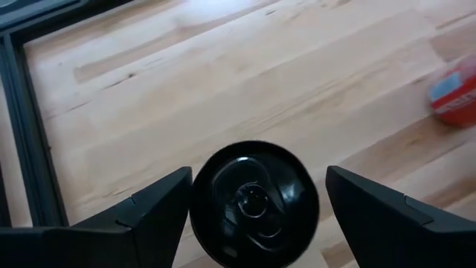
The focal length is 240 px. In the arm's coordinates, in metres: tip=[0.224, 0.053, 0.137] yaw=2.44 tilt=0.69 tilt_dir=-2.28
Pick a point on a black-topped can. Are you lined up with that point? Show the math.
Black-topped can: at (254, 202)
Where the gripper would land if lowered vertically: (261, 177)
Offset right in the picture ≈ -0.005 m
Offset up in the picture ≈ -0.013 m
Picture right, in the arm's axes = (cos(yaw), sin(yaw)) = (cos(2.44), sin(2.44)) = (-0.764, 0.645)
Picture up, in the arm's axes = (-sin(yaw), cos(yaw)) = (-0.645, -0.764)
Move = offset right × picture right + offset up × picture up = -0.005 × (-0.764, 0.645) + (-0.013) × (-0.645, -0.764) = (0.012, 0.007) m
Goal = tip + move = (0.224, 0.053) + (0.012, 0.007) = (0.236, 0.060) m
Length of the move = √(0.012² + 0.007²) = 0.014 m
Lined up (within 0.02 m)? 0.014 < 0.02, so yes
